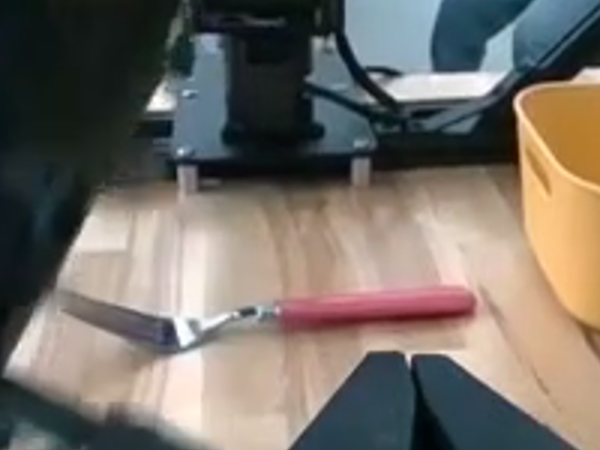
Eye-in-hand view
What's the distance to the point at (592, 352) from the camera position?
I'd estimate 43.8 centimetres.

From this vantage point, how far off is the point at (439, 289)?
Roughly 47.5 centimetres.

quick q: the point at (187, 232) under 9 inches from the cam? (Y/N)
N.

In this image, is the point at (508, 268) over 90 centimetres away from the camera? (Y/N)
N.

